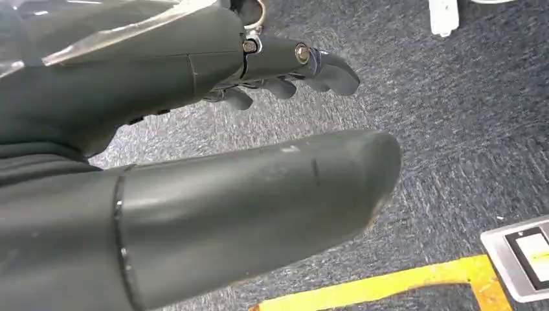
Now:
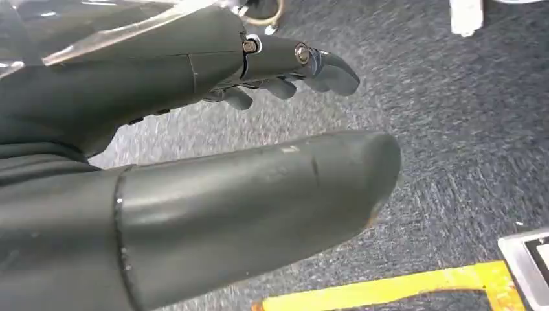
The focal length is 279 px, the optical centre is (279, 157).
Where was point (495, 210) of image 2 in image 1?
[477, 206]
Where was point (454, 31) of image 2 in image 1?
[433, 31]
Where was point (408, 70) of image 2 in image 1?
[391, 71]
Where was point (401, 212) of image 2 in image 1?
[388, 211]
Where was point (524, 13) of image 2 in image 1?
[497, 13]
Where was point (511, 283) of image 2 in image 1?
[494, 275]
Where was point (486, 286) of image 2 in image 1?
[471, 280]
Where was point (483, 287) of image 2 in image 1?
[468, 281]
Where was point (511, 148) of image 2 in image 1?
[490, 144]
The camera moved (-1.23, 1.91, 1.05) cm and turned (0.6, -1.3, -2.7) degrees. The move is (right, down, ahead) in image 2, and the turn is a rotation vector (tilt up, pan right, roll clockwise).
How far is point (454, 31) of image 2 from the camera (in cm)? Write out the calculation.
Match in image 1: (433, 31)
Lens distortion: small
Without the rotation = (433, 31) rotated by (-0.6, 1.3, 2.7) degrees = (446, 40)
Disparity in y = 40 - 31 = 9 px, too small to triangulate
Depth by eye ~ 62.4 cm
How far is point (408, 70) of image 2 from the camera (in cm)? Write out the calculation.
Match in image 1: (391, 71)
Lens distortion: small
Without the rotation = (391, 71) rotated by (-0.6, 1.3, 2.7) degrees = (402, 79)
Disparity in y = 79 - 70 = 9 px, too small to triangulate
Depth by eye ~ 65.8 cm
